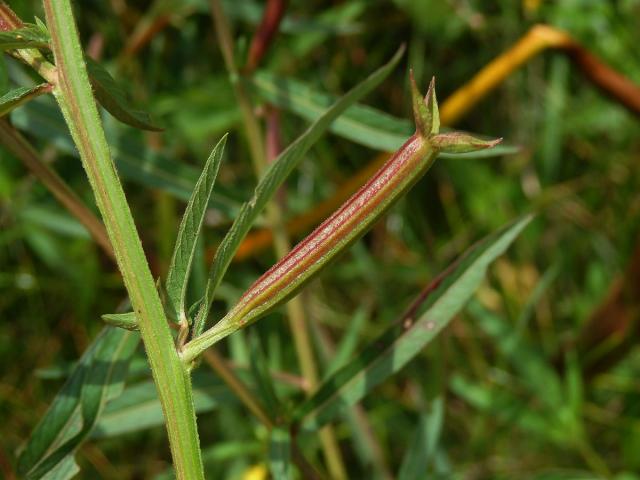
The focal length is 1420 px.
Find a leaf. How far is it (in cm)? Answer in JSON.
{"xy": [276, 182], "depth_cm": 18.6}
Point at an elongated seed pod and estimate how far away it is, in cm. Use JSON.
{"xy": [344, 220], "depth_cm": 17.3}
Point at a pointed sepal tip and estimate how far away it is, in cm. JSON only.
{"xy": [461, 142], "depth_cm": 16.5}
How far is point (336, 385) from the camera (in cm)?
23.3
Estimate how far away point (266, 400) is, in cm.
22.9
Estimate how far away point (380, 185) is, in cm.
17.0
